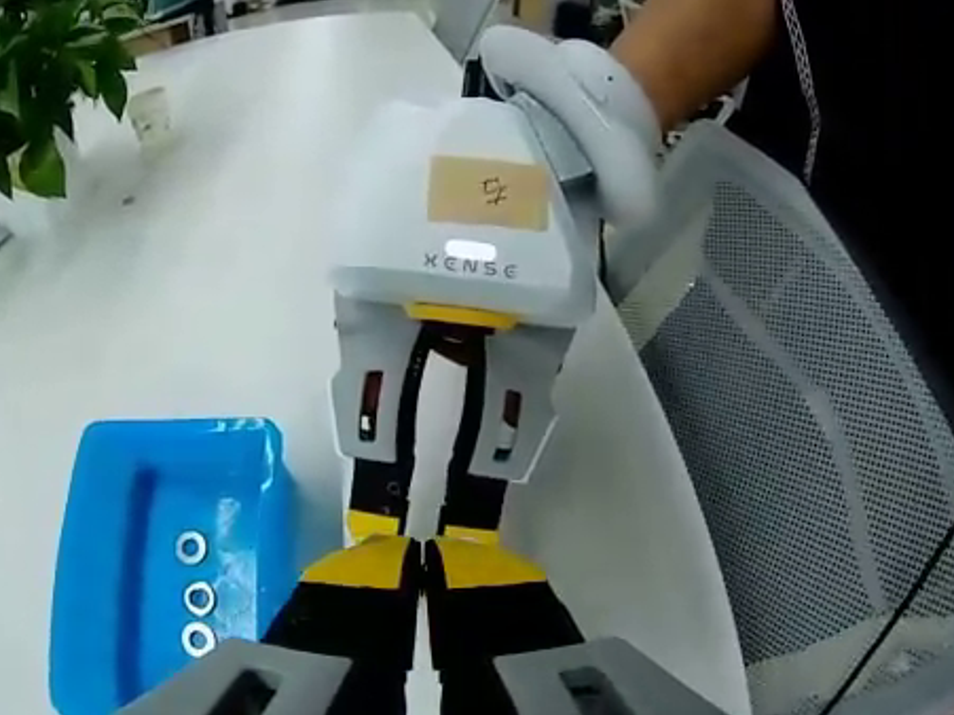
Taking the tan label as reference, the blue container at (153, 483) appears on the left side in the photo.
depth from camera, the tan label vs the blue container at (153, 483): closer
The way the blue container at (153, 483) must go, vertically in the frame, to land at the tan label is up.
